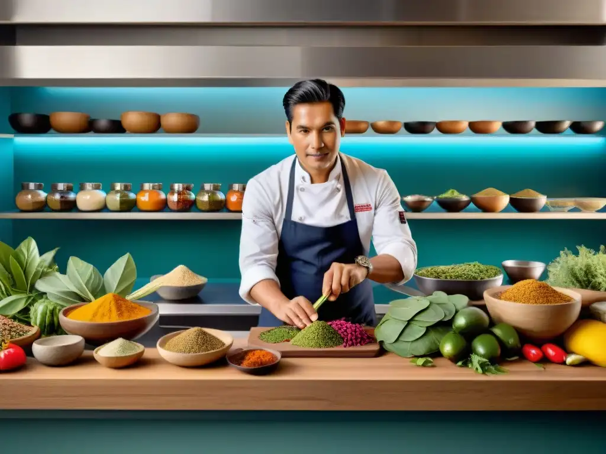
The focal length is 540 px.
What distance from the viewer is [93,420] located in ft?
4.65

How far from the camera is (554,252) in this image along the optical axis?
4.02m

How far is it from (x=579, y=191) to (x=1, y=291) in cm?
378

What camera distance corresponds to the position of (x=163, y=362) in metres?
1.51

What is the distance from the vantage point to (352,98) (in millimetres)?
3830

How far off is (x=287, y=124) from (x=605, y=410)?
1.43 metres

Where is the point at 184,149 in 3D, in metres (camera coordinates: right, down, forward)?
(-0.85, -0.56, 3.90)

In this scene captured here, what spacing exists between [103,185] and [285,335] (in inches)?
108

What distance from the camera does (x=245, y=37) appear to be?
3.55m

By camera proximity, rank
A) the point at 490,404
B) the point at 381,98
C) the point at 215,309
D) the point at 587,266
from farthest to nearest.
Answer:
the point at 381,98
the point at 215,309
the point at 587,266
the point at 490,404

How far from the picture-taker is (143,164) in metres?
3.91

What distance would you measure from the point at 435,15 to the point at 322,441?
2.73 metres

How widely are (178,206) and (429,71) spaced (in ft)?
5.78

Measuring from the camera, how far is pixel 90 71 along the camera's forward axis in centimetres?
327

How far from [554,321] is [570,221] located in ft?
9.36

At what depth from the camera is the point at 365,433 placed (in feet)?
4.66

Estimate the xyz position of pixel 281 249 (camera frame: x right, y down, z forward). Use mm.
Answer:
(-95, 103, 2461)

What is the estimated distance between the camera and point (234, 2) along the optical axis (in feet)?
10.8

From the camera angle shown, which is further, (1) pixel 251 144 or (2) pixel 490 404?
(1) pixel 251 144

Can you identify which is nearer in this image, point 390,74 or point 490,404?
point 490,404

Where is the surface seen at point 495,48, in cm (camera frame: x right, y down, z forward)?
(116, -108, 329)

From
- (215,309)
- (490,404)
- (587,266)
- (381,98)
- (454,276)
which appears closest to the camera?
(490,404)

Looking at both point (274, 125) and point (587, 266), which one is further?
point (274, 125)
